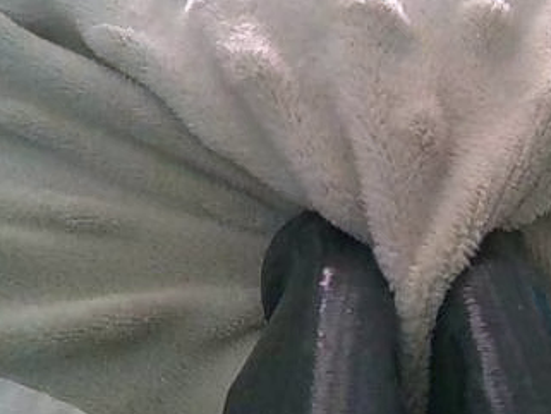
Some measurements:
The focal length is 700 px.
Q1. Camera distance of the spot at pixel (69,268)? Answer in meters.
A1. 0.102

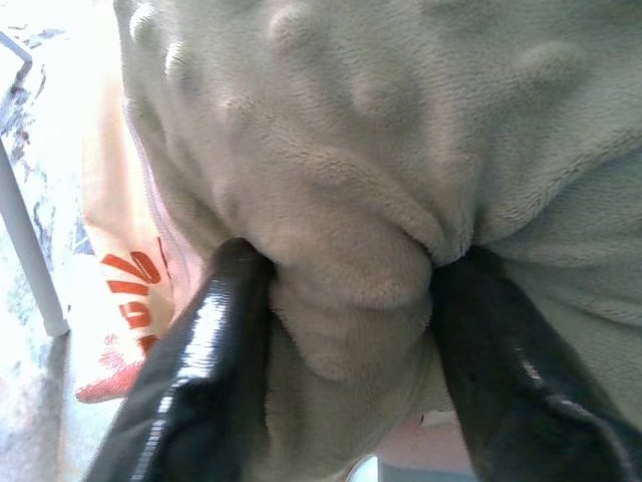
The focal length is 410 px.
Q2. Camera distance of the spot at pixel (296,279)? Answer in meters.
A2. 0.076

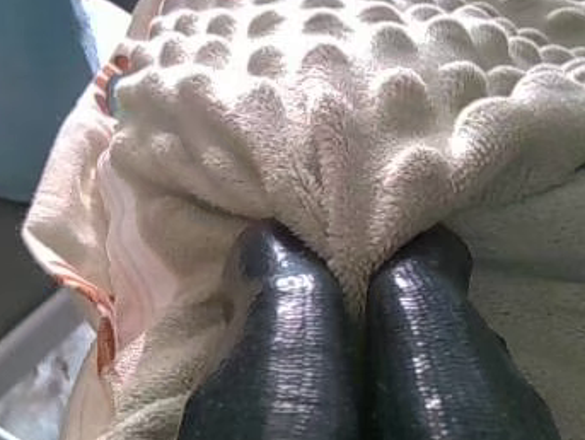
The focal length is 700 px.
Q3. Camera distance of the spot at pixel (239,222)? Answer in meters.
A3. 0.112

